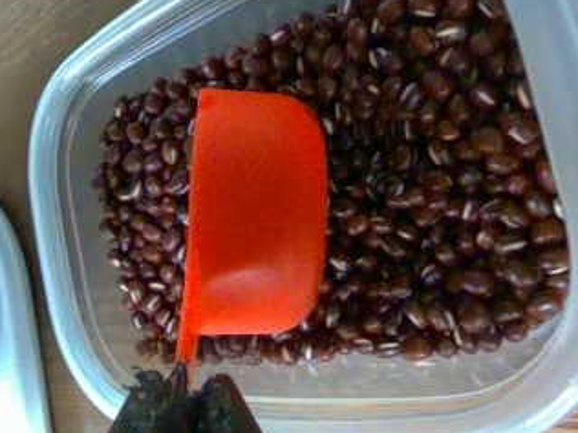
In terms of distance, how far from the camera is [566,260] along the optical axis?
13.3 centimetres

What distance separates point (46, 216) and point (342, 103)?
10.2cm

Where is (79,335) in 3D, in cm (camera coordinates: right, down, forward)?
(-6.7, 3.8, 18.5)

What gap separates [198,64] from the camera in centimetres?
17.5

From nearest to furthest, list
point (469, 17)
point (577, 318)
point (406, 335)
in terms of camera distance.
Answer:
1. point (577, 318)
2. point (469, 17)
3. point (406, 335)

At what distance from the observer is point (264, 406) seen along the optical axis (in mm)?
165

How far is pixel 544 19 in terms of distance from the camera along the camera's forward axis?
0.332ft

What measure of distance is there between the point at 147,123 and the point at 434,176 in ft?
0.299

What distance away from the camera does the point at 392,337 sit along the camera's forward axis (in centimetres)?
16.0

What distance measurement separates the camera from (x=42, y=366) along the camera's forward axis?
1.067ft

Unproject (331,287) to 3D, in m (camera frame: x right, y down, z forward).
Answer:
(0.011, 0.020, 0.170)

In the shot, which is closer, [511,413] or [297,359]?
[511,413]

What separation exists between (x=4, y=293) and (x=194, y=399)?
0.264 meters

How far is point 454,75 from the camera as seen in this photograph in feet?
0.456

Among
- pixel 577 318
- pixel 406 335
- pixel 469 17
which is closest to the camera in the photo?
pixel 577 318

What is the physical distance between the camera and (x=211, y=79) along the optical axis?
0.176 m

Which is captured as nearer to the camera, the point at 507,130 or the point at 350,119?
the point at 507,130

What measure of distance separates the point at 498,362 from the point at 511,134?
0.051m

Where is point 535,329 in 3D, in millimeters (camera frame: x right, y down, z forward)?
(53, 25, 142)

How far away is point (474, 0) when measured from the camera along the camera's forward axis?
13.2 cm

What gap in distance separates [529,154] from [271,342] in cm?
8.6

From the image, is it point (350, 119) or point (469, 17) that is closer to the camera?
point (469, 17)

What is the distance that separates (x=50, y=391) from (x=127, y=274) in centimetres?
17.1
